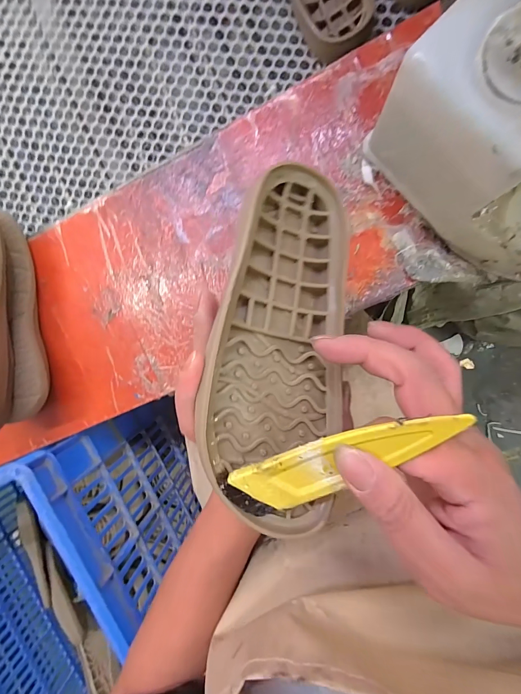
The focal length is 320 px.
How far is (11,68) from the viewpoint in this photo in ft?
1.326

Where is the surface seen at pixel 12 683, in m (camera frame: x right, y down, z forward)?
(-0.448, 0.606, 0.574)

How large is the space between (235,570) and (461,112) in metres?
0.397

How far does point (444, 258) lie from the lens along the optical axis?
32.4 cm

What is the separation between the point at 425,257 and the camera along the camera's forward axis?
0.325m

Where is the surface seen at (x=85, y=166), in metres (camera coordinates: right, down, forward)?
(-0.223, -0.230, 0.405)

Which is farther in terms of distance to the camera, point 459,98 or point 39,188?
point 39,188

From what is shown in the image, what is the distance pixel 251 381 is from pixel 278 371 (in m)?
0.020

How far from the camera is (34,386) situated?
0.350 meters

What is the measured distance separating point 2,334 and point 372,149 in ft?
1.369

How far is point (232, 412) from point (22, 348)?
30.0 cm

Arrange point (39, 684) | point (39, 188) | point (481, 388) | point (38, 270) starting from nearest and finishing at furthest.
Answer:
1. point (38, 270)
2. point (39, 188)
3. point (39, 684)
4. point (481, 388)

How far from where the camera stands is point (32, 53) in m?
0.399

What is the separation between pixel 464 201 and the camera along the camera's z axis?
266mm

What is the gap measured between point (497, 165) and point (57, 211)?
0.480 metres

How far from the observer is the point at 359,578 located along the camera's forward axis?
22.1 cm

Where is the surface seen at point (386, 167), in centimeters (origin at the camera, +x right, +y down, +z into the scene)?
(12.4, -17.6, 31.2)

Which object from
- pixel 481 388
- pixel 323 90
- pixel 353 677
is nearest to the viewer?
pixel 353 677

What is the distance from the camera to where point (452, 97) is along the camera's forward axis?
21.0 cm

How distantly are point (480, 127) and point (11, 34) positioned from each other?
21.84 inches

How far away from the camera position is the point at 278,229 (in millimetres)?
219

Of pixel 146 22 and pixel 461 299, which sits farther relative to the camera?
pixel 461 299
